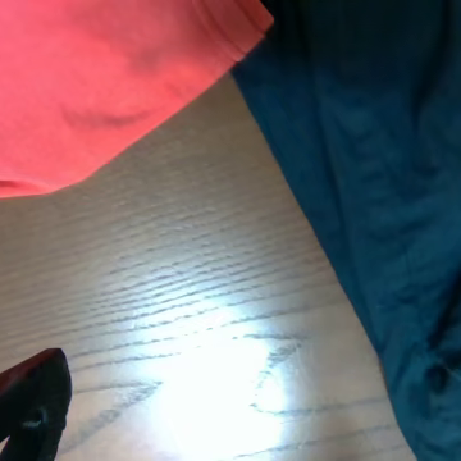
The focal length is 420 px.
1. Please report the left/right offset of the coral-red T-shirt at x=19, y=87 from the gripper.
Left 12.5 cm
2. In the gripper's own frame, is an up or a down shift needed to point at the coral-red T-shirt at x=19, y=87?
Up
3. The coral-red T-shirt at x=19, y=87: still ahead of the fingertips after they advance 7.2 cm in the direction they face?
Yes
